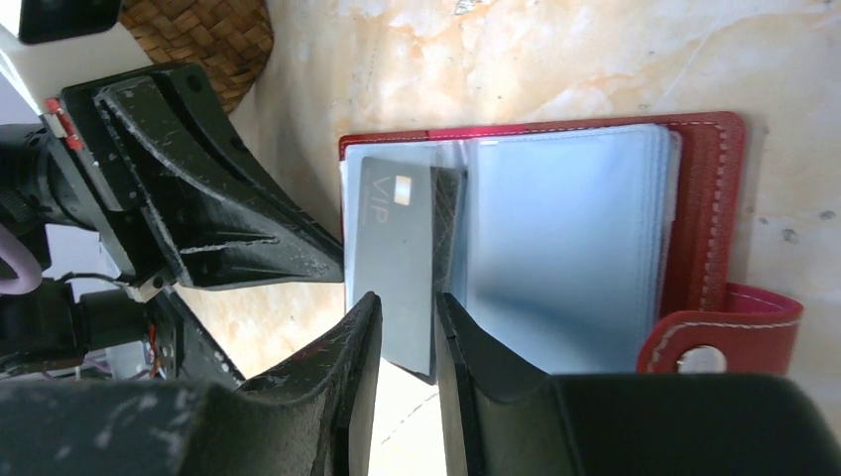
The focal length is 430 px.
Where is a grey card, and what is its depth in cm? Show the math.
Position in the image: (397, 247)
Endpoints: (389, 160), (389, 361)
Span in the image = 361 − 160 = 201 px
True span ≈ 8.5 cm
Depth = focal length × true span / span in the image = 430 × 8.5 / 201 = 18.2 cm
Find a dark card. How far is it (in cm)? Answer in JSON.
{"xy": [451, 228], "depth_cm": 15.7}
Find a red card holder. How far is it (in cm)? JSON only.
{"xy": [709, 198], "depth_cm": 10.5}
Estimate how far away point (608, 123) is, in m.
0.12
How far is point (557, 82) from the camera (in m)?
0.13
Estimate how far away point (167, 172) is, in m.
0.19
